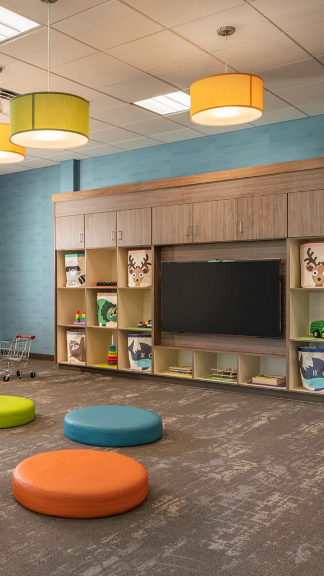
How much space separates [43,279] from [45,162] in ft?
6.56

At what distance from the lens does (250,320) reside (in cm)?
609

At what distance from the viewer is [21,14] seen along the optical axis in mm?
4047

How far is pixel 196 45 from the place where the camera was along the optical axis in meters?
4.57

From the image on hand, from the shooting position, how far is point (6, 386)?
6539 mm

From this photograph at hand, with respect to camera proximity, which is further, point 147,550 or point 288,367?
point 288,367

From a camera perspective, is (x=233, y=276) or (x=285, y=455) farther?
(x=233, y=276)

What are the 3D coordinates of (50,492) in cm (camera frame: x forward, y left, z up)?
(278, 60, -110)

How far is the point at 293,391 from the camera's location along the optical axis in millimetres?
5672

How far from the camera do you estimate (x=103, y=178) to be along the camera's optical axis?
325 inches

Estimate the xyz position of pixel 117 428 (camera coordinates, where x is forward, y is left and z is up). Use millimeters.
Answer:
(4008, 348, -1097)

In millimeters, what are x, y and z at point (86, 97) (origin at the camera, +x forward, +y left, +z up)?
(5820, 855, 2158)

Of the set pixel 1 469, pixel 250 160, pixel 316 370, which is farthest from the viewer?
pixel 250 160

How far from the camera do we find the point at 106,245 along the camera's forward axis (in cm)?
732

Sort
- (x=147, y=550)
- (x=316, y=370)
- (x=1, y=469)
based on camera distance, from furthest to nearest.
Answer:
(x=316, y=370) → (x=1, y=469) → (x=147, y=550)

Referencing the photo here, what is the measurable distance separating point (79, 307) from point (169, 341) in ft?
6.36

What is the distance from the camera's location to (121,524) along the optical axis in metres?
2.74

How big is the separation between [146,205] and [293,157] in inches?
77.5

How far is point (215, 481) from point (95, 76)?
13.3ft

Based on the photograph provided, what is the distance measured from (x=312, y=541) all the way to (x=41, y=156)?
7.09 metres

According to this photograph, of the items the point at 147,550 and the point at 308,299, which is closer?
the point at 147,550

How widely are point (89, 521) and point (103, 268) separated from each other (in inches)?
207

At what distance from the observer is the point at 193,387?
21.3 feet
